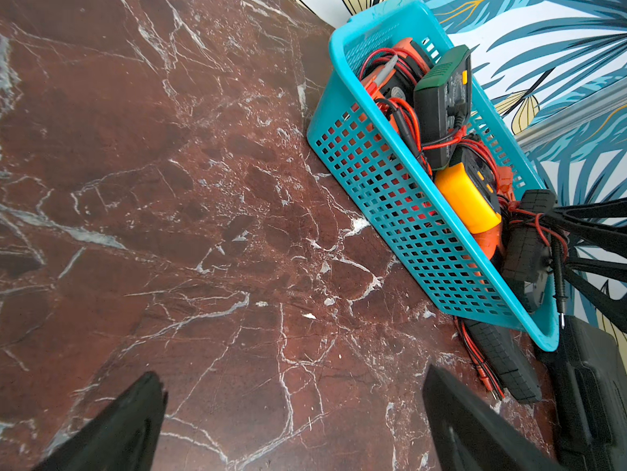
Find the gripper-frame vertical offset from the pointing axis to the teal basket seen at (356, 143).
up: 0.035 meters

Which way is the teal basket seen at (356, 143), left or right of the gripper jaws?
right

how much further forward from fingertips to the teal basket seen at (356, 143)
0.207 meters

